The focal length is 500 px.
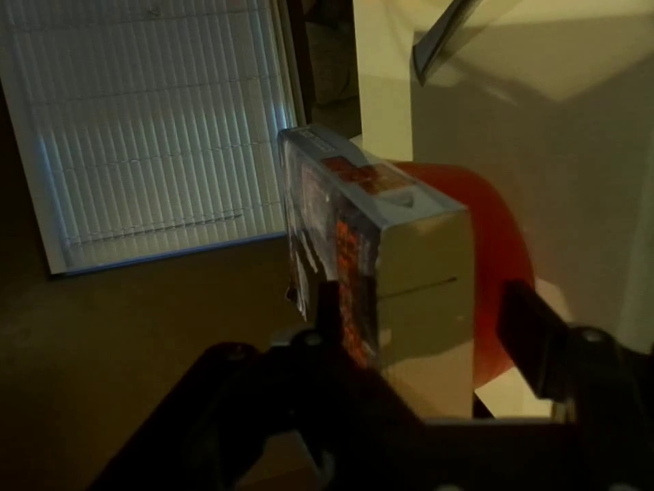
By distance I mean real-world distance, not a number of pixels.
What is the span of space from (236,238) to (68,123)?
0.87 metres

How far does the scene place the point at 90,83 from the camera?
7.119 feet

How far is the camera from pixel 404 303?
0.14m

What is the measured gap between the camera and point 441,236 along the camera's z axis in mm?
134

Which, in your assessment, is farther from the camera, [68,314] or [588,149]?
[68,314]

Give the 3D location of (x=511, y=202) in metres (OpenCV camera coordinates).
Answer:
(0.076, -0.017, 0.204)

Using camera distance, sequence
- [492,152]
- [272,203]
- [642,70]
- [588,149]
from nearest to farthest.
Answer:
[642,70]
[588,149]
[492,152]
[272,203]

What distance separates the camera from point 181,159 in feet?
7.56

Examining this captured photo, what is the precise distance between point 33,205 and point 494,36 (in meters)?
2.41

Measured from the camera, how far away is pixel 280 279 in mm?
2490

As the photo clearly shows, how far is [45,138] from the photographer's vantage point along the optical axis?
216.4 cm

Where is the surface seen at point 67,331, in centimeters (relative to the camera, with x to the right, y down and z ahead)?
(-119.1, 39.3, 230.2)

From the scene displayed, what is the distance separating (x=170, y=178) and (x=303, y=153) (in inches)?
87.28

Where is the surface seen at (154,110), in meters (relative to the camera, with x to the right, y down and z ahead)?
(-0.771, -0.604, 2.243)

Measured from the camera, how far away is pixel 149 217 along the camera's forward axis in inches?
90.92

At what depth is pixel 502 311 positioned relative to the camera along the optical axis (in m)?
0.16

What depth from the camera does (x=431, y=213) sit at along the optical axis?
134 mm

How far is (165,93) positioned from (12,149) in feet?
2.23

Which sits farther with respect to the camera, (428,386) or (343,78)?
(343,78)

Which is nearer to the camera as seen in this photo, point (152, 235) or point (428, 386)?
point (428, 386)

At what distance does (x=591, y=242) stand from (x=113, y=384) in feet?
8.46

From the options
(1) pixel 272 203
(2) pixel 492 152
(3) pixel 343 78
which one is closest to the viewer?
(2) pixel 492 152

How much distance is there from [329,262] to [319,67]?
6.752ft
